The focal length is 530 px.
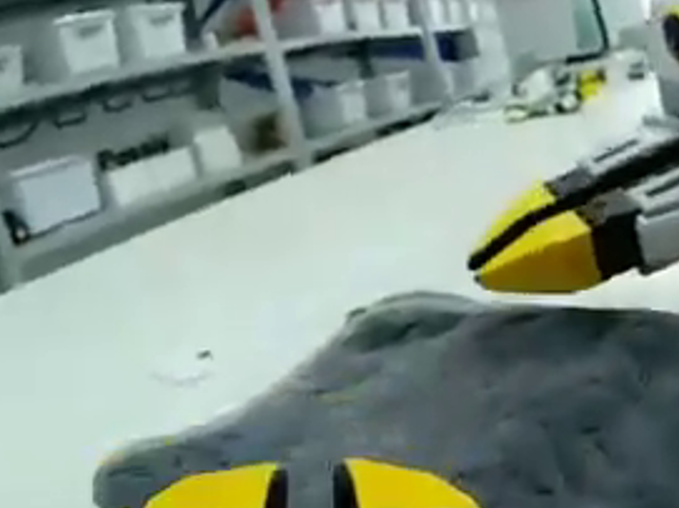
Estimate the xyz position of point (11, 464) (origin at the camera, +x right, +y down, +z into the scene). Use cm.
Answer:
(-18.2, 12.2, 24.2)

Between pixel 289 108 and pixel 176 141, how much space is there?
0.672 metres

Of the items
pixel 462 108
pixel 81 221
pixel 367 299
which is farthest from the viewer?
pixel 81 221

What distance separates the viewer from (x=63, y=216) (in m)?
2.016

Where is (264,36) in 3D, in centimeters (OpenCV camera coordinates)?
(-35.4, -105.3, 240.6)

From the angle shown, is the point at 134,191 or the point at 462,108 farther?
the point at 134,191

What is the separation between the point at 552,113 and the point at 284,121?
1713 mm

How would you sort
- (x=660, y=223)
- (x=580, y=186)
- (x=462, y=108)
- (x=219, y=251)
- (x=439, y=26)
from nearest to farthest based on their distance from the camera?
(x=660, y=223) → (x=580, y=186) → (x=219, y=251) → (x=462, y=108) → (x=439, y=26)

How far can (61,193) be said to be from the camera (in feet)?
6.532

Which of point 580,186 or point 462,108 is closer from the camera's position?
point 580,186

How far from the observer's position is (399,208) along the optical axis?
597 millimetres

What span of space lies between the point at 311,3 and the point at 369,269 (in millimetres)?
2787

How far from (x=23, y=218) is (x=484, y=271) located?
2.163 meters

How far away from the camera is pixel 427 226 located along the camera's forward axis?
50.6 cm

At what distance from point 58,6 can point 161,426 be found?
8.895ft

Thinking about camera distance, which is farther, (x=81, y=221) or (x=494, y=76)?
(x=494, y=76)

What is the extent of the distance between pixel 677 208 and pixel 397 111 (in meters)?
3.356

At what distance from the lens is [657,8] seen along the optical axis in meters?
0.181

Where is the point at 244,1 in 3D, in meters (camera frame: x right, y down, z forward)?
(-0.579, -1.582, 3.028)

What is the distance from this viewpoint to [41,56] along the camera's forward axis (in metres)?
1.794

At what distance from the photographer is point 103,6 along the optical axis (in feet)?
7.912

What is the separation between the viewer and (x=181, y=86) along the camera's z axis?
2.820 m

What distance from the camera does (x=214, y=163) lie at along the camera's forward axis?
2.575 metres
